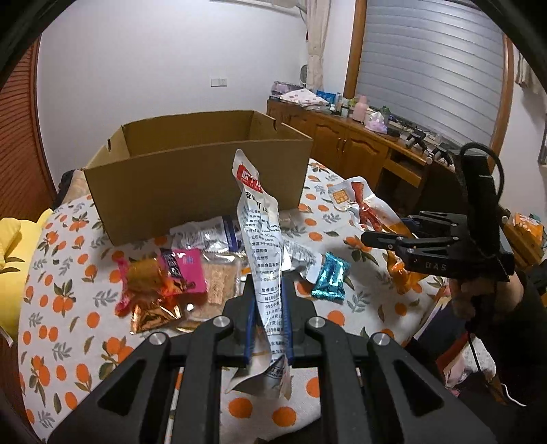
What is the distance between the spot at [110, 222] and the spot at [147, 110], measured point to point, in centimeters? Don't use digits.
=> One hundred ninety-one centimetres.
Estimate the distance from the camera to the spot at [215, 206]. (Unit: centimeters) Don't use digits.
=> Twenty-eight centimetres.
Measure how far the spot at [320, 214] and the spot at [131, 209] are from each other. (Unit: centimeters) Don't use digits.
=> Twenty-nine centimetres.
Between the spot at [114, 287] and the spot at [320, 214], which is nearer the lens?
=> The spot at [114, 287].
